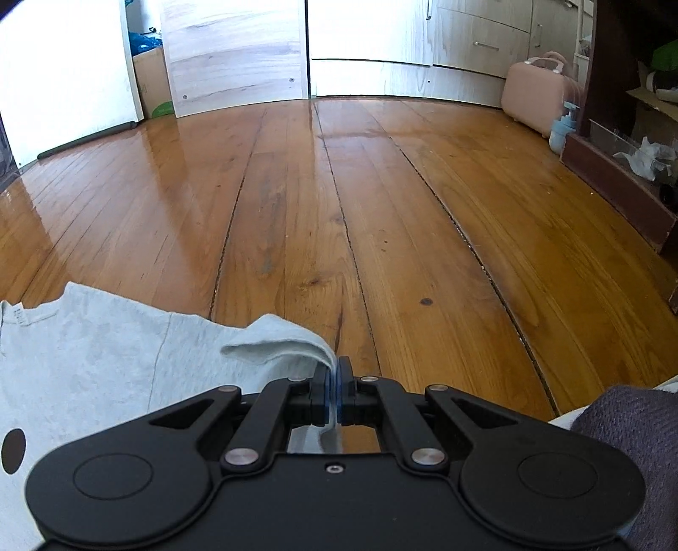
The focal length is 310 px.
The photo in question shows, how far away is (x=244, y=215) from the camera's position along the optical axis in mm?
384

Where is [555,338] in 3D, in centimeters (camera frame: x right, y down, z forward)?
(21.7, 4.6, 24.4)

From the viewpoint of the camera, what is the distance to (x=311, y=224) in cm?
36.8

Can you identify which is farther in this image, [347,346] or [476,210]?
[476,210]

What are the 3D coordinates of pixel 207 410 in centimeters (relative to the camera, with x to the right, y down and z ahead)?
(-3.4, 3.2, 7.4)

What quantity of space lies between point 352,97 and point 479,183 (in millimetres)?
673

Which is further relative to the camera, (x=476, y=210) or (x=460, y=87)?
(x=460, y=87)

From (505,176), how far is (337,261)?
0.409m

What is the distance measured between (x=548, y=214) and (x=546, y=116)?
581 millimetres

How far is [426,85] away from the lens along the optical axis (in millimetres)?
907

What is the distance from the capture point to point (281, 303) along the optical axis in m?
0.282

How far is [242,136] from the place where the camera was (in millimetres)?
623

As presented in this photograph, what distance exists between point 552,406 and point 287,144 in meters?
0.600

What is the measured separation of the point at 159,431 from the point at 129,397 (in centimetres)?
20.4

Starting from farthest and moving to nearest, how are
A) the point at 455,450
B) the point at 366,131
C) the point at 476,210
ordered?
1. the point at 366,131
2. the point at 476,210
3. the point at 455,450

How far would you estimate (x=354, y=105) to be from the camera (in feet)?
2.678

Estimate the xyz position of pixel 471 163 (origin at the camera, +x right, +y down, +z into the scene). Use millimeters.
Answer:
(267, -246, 522)

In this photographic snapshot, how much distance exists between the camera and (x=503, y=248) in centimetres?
34.0

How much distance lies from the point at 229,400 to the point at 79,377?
257 millimetres

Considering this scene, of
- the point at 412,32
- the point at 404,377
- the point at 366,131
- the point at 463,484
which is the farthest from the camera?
the point at 412,32

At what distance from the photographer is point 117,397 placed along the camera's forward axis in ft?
0.678

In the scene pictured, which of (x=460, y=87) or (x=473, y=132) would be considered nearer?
(x=473, y=132)

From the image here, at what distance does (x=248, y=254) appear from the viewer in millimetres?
329
